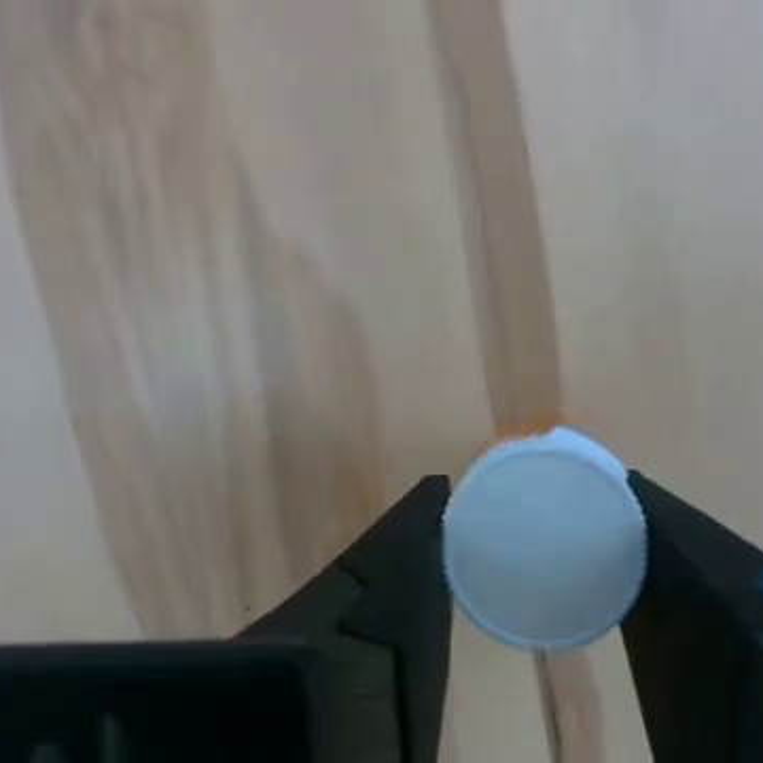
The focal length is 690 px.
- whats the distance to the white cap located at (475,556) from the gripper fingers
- ~3 cm
